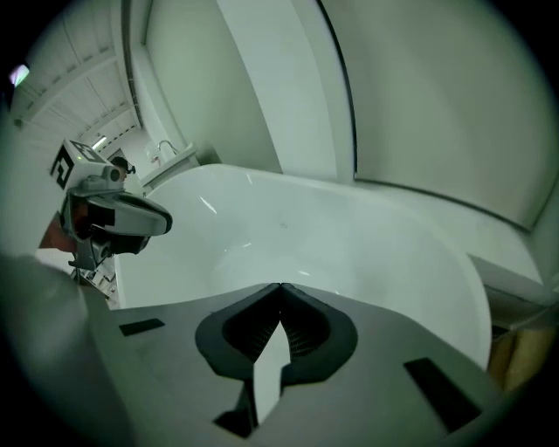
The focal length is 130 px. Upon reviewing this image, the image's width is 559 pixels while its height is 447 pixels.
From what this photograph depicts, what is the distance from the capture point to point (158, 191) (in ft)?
1.834

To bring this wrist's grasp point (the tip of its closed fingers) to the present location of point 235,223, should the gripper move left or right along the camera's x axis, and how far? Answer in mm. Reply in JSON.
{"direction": "left", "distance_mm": 242}

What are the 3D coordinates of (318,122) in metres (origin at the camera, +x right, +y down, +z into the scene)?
(0.096, -0.244, 0.277)

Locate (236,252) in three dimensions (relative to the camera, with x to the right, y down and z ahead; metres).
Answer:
(-0.255, 0.189, 0.742)

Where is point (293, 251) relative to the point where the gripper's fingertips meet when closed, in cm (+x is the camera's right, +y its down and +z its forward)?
(6.9, 9.1, 48.8)

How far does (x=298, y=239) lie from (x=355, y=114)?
1.657 ft

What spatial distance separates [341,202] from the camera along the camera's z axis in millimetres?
331

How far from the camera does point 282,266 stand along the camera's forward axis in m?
0.631

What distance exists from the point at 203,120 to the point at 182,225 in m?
0.875

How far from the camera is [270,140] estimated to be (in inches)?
24.48

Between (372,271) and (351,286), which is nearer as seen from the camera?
(372,271)

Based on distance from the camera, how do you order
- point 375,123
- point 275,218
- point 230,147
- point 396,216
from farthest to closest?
1. point 230,147
2. point 275,218
3. point 375,123
4. point 396,216

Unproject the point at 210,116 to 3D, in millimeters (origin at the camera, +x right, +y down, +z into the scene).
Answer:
(-501, -761, 748)

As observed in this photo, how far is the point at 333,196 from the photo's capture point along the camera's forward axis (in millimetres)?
345

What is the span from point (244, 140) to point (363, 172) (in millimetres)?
693

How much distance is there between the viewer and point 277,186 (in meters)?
0.479

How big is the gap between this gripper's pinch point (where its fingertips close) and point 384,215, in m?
0.305

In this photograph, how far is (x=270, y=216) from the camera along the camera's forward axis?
1.939 ft

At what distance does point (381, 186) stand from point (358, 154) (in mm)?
148

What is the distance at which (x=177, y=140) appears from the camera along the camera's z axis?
1279mm

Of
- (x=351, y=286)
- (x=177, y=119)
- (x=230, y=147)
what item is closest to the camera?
(x=351, y=286)

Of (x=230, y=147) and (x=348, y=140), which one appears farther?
(x=230, y=147)

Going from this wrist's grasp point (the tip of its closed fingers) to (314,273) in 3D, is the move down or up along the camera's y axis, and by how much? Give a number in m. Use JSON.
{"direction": "down", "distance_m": 0.180}

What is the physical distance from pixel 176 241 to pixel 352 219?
2.732ft

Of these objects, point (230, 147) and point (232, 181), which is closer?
point (232, 181)

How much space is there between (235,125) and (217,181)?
0.377 m

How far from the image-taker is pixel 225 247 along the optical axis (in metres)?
0.773
